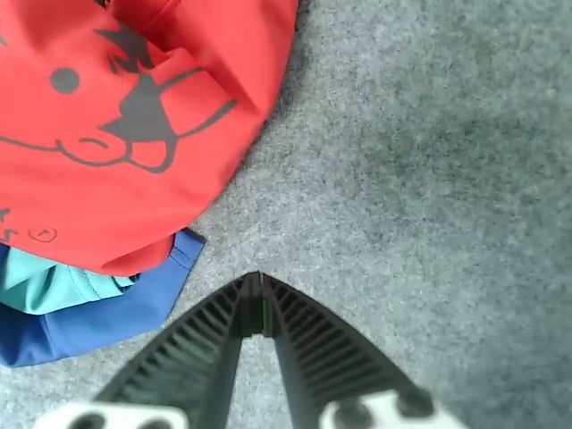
Estimate the camera's range to pixel (31,374). Tell me briefly. -> Somewhere near 25.0 centimetres.
Estimate the camera's range to pixel (392,338). Tell me briefly. -> Somewhere near 20.3 centimetres.
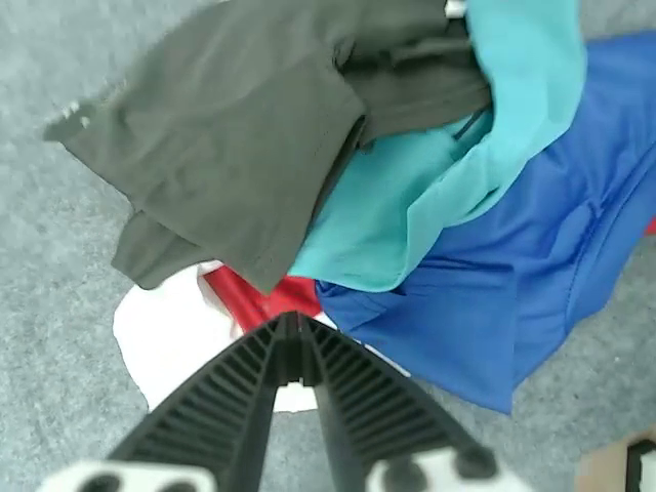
Estimate the camera's range to pixel (415,339). Tell me briefly. -> Somewhere near 27.4 centimetres.
Estimate the camera's range to pixel (474,96). Tell me briefly. -> Somewhere near 24.3 centimetres.
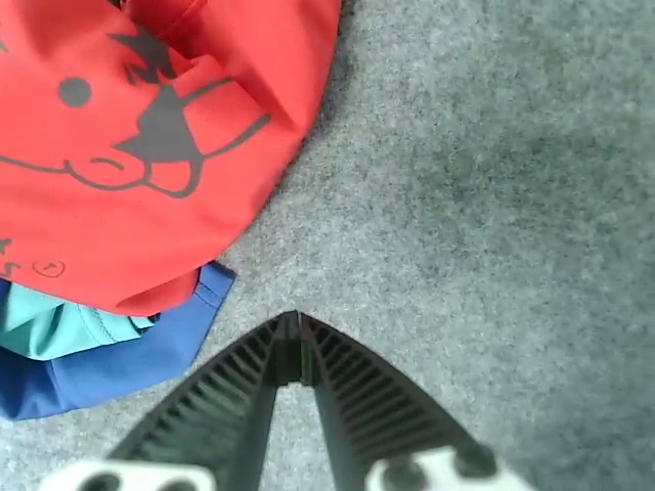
Estimate the camera's range to pixel (151,86). Tell me briefly. -> Somewhere near 14.5 centimetres.
Estimate the camera's range to pixel (318,214). Tell me briefly. -> Somewhere near 21.3 centimetres.
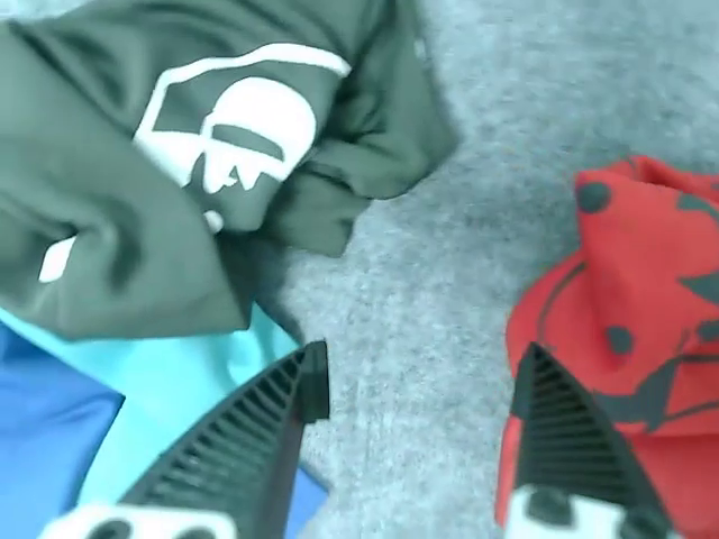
Estimate the camera's range to pixel (689,157). Tell me briefly. -> Somewhere near 20.2 centimetres.
Estimate the camera's range to pixel (280,349). Tell me briefly. -> Somewhere near 21.5 centimetres.
